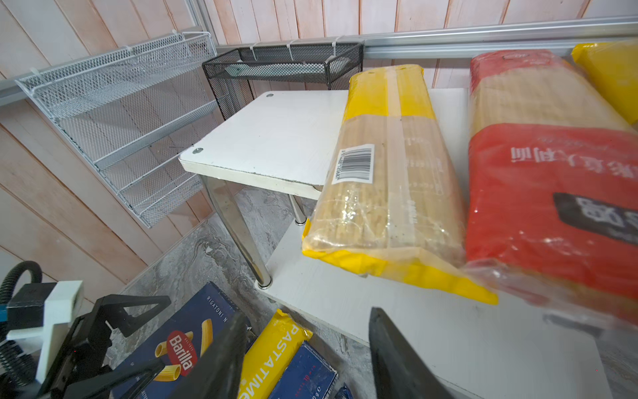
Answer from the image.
From where this photo was taken, how far away is point x=154, y=250? Tell me briefly.
=> 0.674 m, roughly.
Give me the direct distance from point x=154, y=250 to point x=285, y=17. Tell me briefly.
=> Approximately 0.687 m.
which is nearer, point x=436, y=200 or point x=75, y=283
Tell me briefly.
=> Point x=436, y=200 is nearer.
Which is nearest the camera out of point x=285, y=17 and point x=222, y=236? Tell me briefly.
=> Closer: point x=285, y=17
Please report the distance between the lens and point x=216, y=311. Tell me briefly.
=> It's 0.417 m away.
Could you check if point x=255, y=326 is closer to the camera than 0.9 m?
=> yes
Let me check the distance from point x=216, y=311 to point x=436, y=200. Tell me briefly.
=> I'd say 0.430 m.
